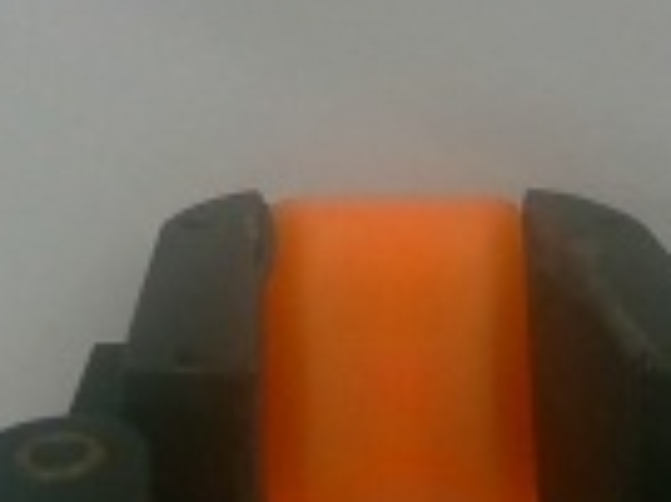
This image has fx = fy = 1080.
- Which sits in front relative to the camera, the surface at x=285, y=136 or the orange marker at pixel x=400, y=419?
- Comparing the surface at x=285, y=136 with the orange marker at pixel x=400, y=419, the nearer to the camera is the orange marker at pixel x=400, y=419.
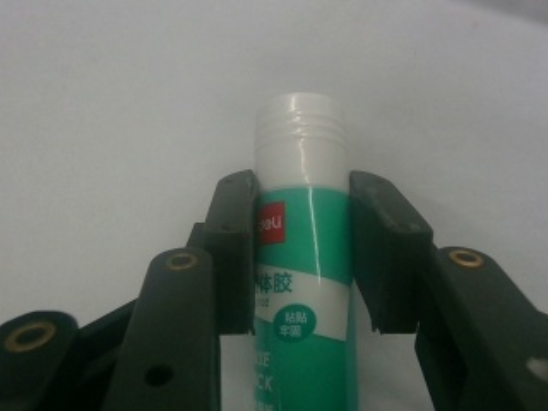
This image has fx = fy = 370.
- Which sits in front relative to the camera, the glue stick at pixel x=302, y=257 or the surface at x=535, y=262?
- Comparing the glue stick at pixel x=302, y=257 with the surface at x=535, y=262, the nearer to the camera is the glue stick at pixel x=302, y=257.
